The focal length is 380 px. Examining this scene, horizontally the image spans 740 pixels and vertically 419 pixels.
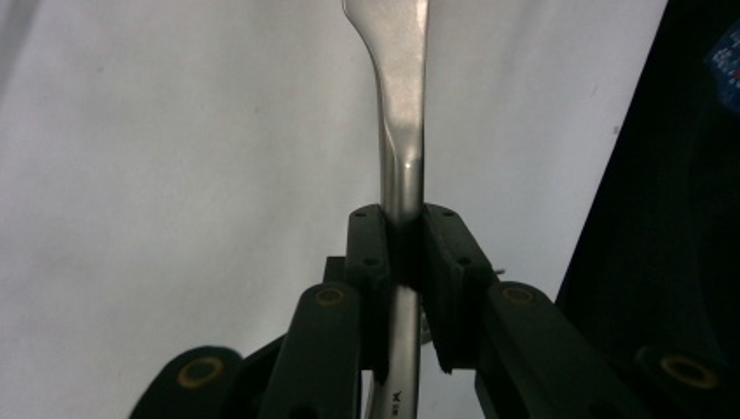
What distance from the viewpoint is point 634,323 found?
206 millimetres

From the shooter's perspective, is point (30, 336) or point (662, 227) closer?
point (30, 336)

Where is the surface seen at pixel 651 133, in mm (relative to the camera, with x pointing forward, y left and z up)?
(209, -157, 42)

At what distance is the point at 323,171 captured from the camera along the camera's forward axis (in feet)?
0.474

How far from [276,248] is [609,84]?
15.6 centimetres

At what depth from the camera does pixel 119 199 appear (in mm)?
133

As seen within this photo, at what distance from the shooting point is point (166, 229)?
13.7 centimetres

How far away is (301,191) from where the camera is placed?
0.471 feet

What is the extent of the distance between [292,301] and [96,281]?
6.9cm

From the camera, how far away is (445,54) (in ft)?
0.490

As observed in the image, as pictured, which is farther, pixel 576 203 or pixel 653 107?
pixel 653 107

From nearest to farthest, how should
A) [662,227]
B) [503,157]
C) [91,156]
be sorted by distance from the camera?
1. [91,156]
2. [503,157]
3. [662,227]

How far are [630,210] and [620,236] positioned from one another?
0.61 inches

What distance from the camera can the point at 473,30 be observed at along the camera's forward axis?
0.494 ft

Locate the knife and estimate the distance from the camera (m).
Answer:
(402,131), 0.083 m

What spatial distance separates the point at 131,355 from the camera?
0.449 feet

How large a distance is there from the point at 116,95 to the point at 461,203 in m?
0.133

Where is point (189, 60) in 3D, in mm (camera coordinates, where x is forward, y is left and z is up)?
(135, 65, 53)
